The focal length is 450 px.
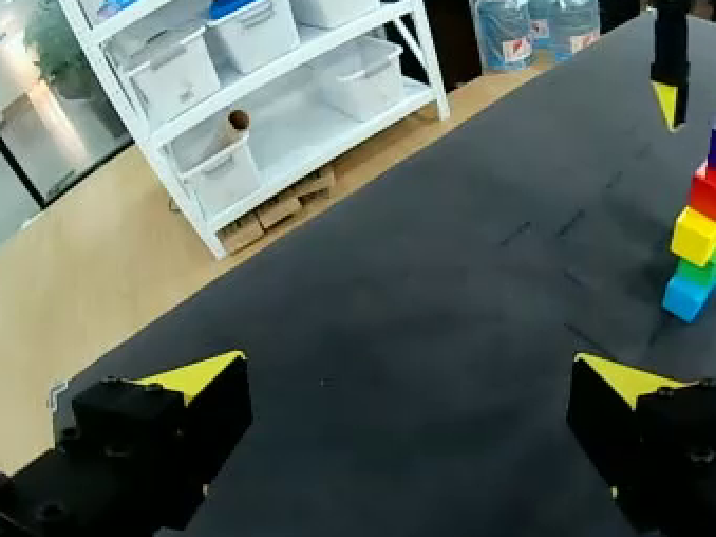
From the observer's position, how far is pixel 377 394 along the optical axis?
0.339m

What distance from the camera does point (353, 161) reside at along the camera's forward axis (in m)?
1.799

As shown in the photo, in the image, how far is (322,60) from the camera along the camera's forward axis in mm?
1636

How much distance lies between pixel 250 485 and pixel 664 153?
1.688ft

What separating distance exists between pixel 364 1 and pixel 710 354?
1.548 m

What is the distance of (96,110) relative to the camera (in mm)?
2432

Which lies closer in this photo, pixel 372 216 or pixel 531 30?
pixel 372 216

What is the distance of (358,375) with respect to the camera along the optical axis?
0.356 metres

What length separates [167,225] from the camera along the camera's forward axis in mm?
1948

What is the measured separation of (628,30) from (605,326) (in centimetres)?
59.1

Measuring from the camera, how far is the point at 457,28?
174.0cm

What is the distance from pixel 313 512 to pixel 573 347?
228mm

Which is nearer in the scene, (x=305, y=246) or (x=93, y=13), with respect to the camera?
(x=305, y=246)

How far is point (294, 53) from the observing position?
1.345 meters

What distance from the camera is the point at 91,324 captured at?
1.655 meters

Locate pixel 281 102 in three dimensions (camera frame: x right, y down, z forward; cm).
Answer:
(-34.9, -72.1, 185.4)

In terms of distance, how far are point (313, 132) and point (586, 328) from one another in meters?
1.557

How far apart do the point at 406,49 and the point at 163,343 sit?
171.8cm

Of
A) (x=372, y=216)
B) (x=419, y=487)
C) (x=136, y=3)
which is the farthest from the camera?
(x=136, y=3)

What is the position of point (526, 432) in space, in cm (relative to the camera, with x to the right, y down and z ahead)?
(11.3, 11.8, 28.0)

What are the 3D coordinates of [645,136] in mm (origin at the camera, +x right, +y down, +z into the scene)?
(328, -142, 415)

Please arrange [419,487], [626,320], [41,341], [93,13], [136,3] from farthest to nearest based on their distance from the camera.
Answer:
[41,341], [93,13], [136,3], [626,320], [419,487]

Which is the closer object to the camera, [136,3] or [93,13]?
[136,3]
